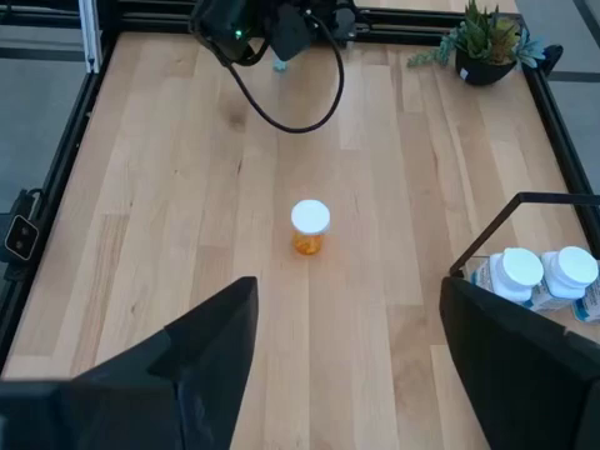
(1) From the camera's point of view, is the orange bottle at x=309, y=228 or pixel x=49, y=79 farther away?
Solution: pixel x=49, y=79
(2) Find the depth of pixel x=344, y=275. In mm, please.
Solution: 508 millimetres
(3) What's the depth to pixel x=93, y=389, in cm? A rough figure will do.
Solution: 4 centimetres
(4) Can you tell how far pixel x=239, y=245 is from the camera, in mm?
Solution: 523 millimetres
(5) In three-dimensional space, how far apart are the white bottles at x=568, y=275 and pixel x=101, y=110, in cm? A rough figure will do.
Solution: 65 centimetres
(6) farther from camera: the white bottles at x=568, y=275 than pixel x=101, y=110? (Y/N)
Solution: N
